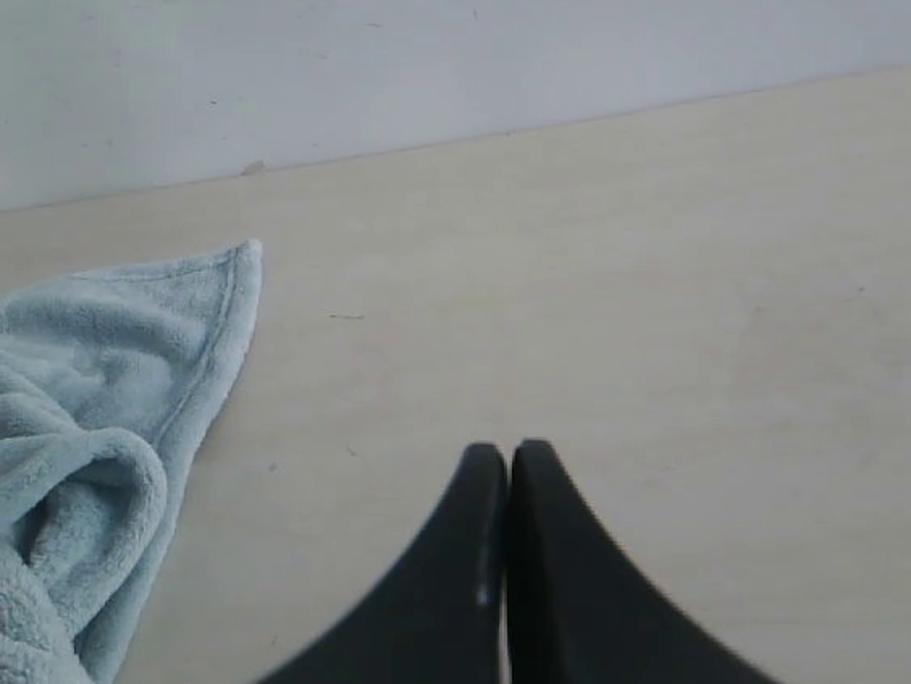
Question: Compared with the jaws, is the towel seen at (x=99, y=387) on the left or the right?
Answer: My answer: left.

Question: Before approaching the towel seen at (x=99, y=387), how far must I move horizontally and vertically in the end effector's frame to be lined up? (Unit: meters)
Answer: Go 0.230 meters to the left and 0.143 meters down.

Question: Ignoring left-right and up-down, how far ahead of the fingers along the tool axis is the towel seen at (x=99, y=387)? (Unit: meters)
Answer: About 0.304 meters, forward only.

